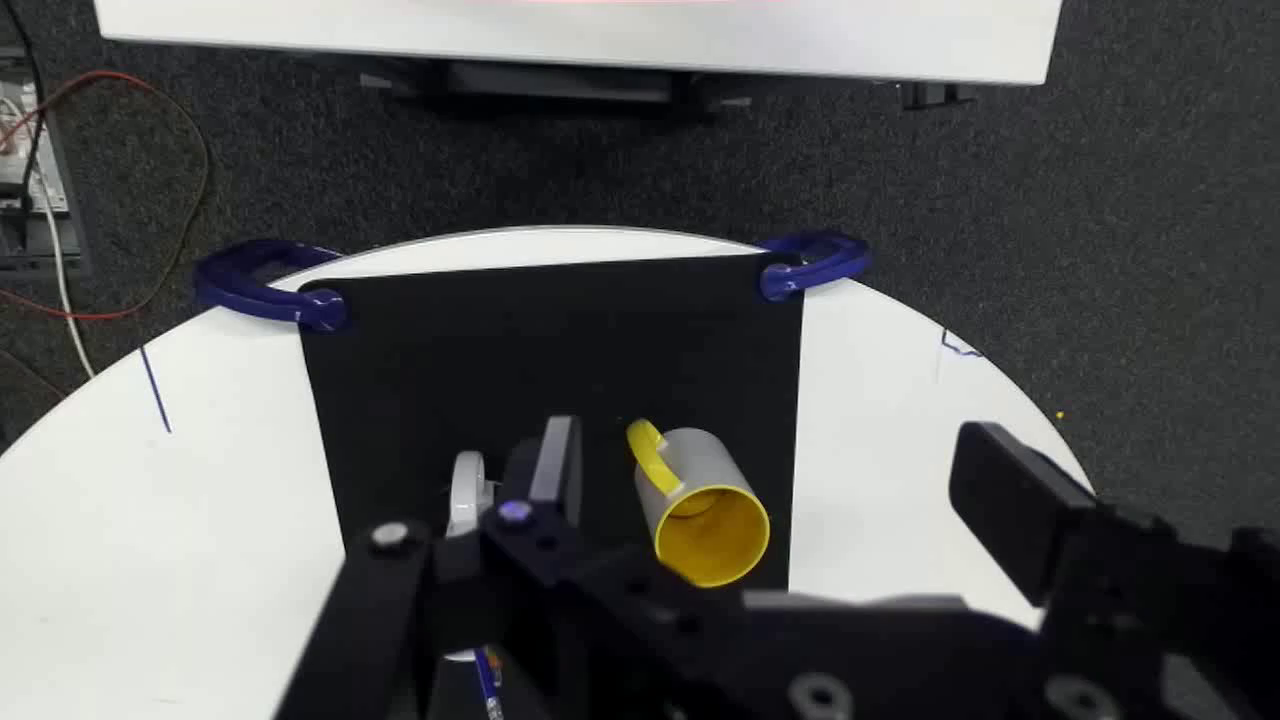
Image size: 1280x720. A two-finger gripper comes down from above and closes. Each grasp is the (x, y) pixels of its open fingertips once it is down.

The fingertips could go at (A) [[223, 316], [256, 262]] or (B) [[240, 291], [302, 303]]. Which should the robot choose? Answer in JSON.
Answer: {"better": "A", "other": "too_narrow"}

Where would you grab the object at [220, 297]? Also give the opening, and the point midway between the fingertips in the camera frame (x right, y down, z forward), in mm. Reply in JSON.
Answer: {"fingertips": [[269, 324], [274, 269]], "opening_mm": 40, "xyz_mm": [-244, -42, 467]}

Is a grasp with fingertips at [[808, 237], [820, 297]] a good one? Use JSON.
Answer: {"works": true}

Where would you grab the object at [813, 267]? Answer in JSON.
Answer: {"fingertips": [[811, 243], [818, 292]]}

